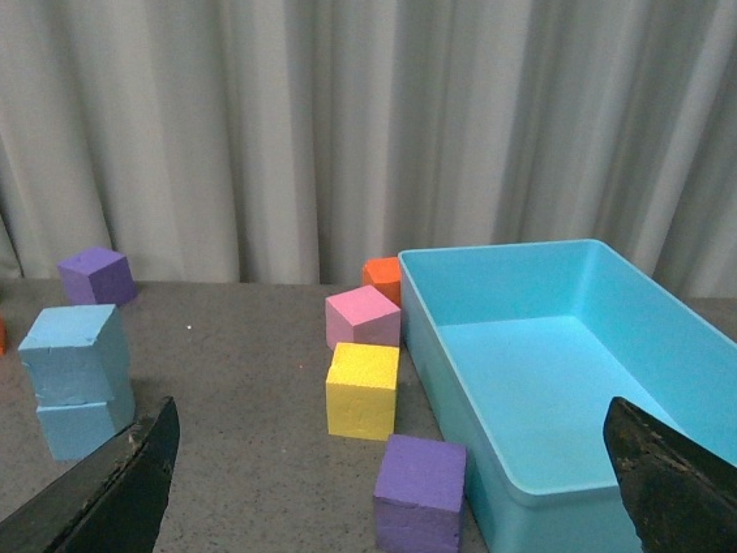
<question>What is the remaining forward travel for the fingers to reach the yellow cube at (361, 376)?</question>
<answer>27.6 centimetres</answer>
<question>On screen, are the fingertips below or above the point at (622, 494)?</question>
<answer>above</answer>
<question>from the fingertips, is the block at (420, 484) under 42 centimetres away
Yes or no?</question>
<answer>yes</answer>
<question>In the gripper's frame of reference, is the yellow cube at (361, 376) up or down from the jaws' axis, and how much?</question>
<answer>down by 21.5 centimetres</answer>
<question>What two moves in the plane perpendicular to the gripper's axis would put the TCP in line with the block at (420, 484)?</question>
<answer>right by 4.8 centimetres, down by 22.0 centimetres</answer>
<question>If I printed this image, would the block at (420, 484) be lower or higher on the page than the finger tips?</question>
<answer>lower</answer>
